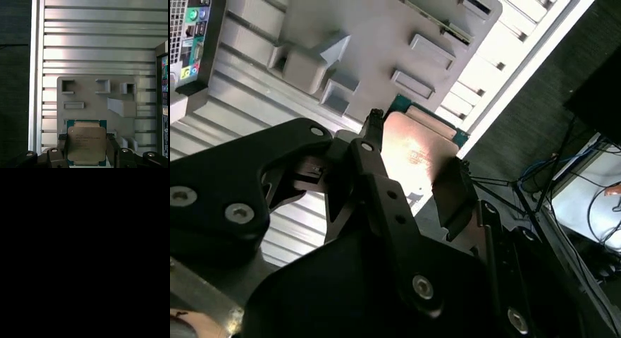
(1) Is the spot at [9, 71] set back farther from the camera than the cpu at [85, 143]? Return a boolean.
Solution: True
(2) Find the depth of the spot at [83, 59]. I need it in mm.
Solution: 401 mm.
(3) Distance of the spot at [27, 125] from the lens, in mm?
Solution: 1179 mm.
